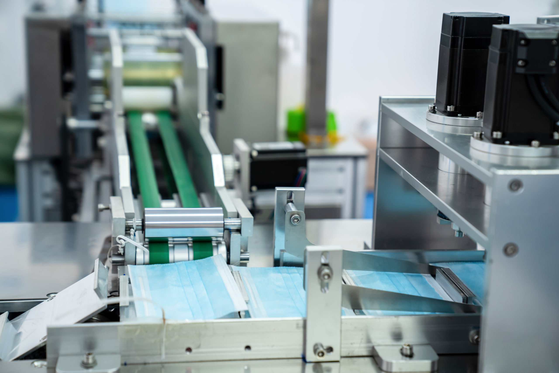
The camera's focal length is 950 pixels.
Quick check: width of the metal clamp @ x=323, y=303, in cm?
Somewhere near 2.8 cm.

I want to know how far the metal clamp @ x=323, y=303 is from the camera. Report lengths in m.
Estimated at 0.801 m.

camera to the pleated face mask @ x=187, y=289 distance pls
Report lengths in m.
I'd estimate 0.878 m.

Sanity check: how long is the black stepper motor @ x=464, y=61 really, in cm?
10.0 cm.

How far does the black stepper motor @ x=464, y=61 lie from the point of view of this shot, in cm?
Roughly 89.5 cm.

